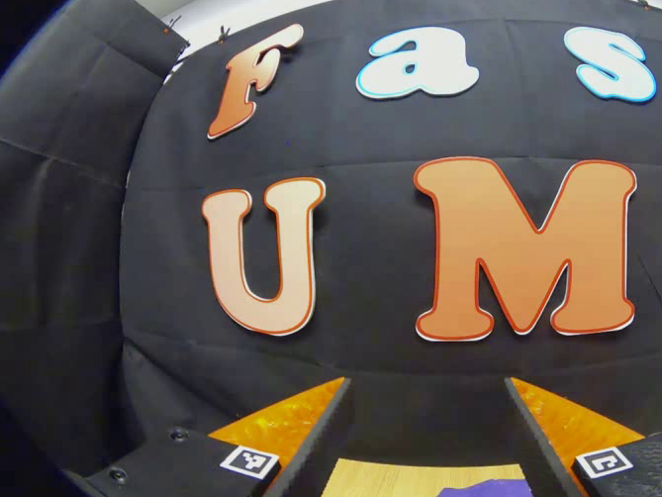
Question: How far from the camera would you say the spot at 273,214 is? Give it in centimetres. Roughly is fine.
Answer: approx. 60 centimetres

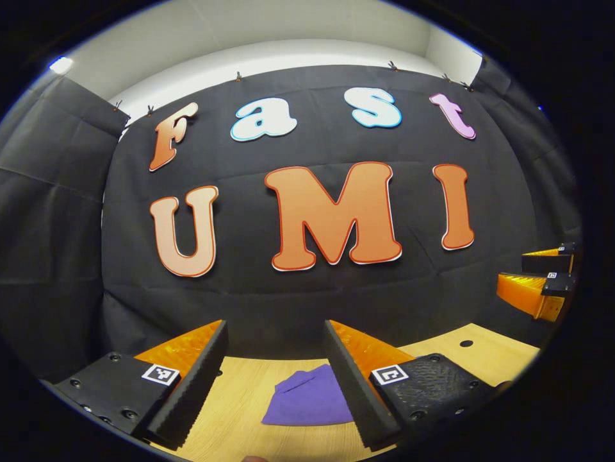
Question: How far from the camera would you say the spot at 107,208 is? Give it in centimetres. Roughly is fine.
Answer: approx. 57 centimetres

